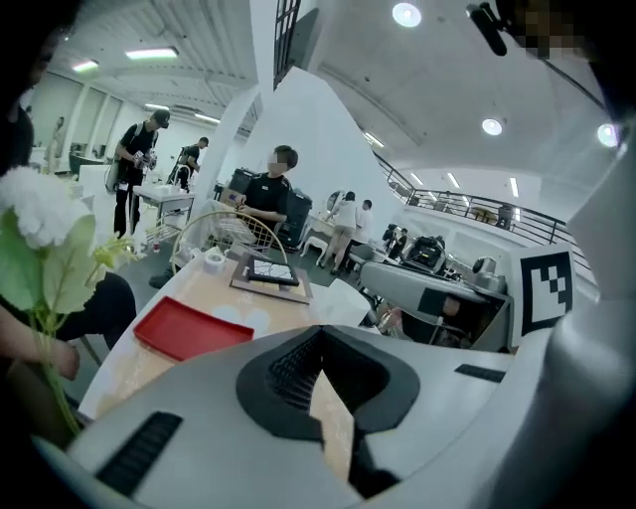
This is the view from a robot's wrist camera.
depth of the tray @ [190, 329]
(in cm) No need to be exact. 20 cm
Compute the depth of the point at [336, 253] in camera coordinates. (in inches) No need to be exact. 111 in
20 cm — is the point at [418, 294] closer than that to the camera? yes
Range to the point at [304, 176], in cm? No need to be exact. 283 cm
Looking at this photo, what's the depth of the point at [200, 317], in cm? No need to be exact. 23 cm
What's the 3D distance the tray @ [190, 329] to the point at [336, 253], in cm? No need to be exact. 267 cm
